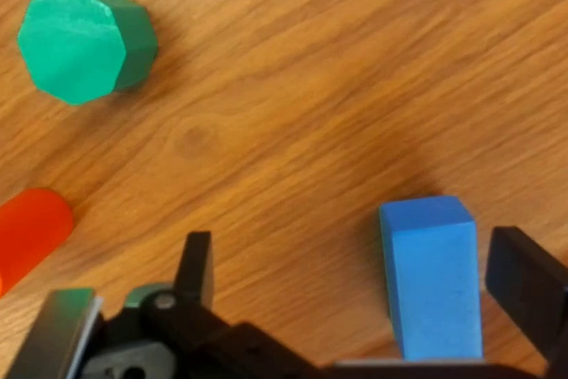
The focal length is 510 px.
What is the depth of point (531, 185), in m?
0.214
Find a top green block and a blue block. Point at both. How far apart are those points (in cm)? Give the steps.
Top green block: pixel (88, 42), depth ≈ 17.4 cm
Blue block: pixel (428, 226), depth ≈ 18.1 cm
Gap in the image plane ≈ 13.4 cm
Depth gap = 18.1 − 17.4 = 0.7 cm
Distance = √(gap in the image plane² + depth gap²) = √(13.4² + 0.7²) = 13.4 cm
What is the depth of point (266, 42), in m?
0.208
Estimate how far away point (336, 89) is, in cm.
21.1
